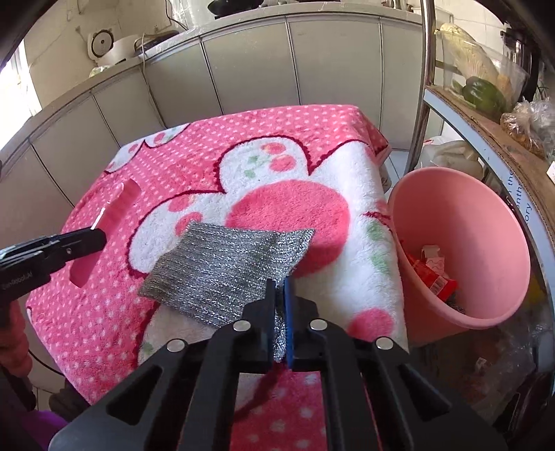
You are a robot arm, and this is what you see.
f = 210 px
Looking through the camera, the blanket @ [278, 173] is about 0.224 m away.
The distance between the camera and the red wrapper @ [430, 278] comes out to 0.246 m.
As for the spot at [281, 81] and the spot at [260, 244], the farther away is the spot at [281, 81].
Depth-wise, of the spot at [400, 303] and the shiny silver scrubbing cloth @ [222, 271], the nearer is the spot at [400, 303].
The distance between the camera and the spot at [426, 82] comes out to 0.342 m.
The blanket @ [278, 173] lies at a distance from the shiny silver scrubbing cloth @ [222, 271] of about 0.123 m.
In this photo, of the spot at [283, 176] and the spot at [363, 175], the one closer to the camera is the spot at [363, 175].
